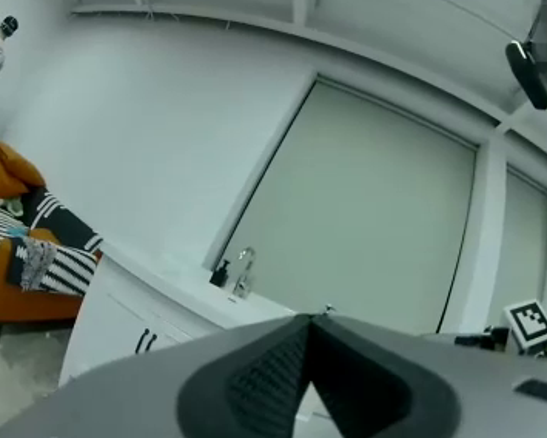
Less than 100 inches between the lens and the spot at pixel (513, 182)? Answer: yes
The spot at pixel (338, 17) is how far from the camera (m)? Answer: 1.430 metres
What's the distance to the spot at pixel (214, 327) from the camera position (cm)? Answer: 78.3 centimetres
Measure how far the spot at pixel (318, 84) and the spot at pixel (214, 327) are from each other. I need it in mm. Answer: 1892 millimetres
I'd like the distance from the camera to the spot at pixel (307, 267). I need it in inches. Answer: 56.5 inches
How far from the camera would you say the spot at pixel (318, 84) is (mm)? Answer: 1761 millimetres
